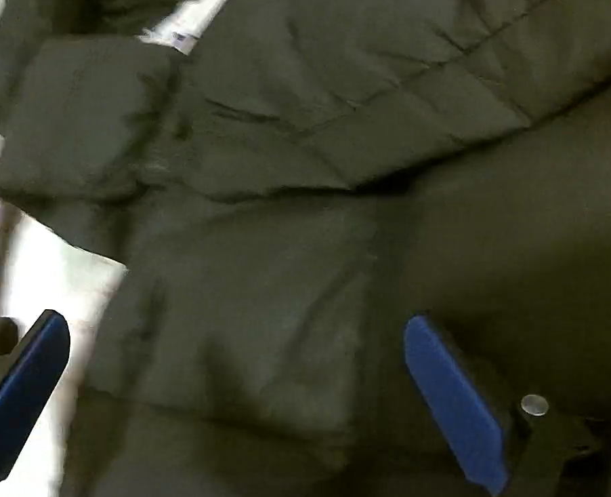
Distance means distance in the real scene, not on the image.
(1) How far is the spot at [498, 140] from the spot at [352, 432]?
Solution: Best guess: 0.124 metres.
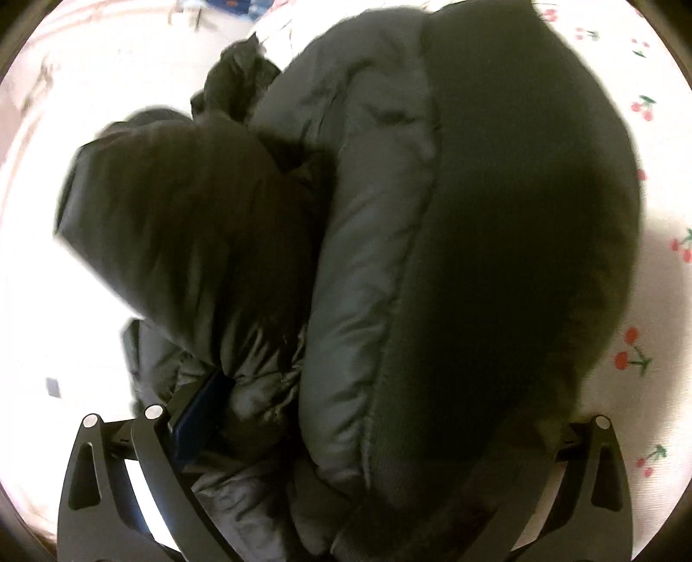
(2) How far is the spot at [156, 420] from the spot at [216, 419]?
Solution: Best guess: 0.031 metres.
